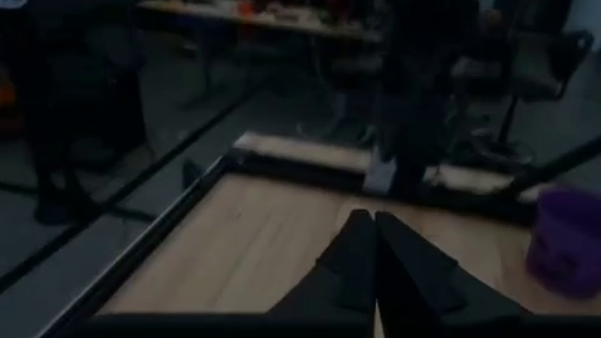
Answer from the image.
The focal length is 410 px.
Q: From this vantage point, how far off is the spot at pixel (x=319, y=3)?
A: 11.4 feet.
Q: Hey, which is nearer the camera, the spot at pixel (x=74, y=246) or the spot at pixel (x=18, y=324)?
A: The spot at pixel (x=18, y=324).
Q: Which is farther from the spot the photo was taken from, the spot at pixel (x=99, y=250) or the spot at pixel (x=250, y=180)?
A: The spot at pixel (x=99, y=250).
Q: Now find how far the spot at pixel (x=18, y=324) is from the spot at pixel (x=265, y=196).
A: 4.4 feet.
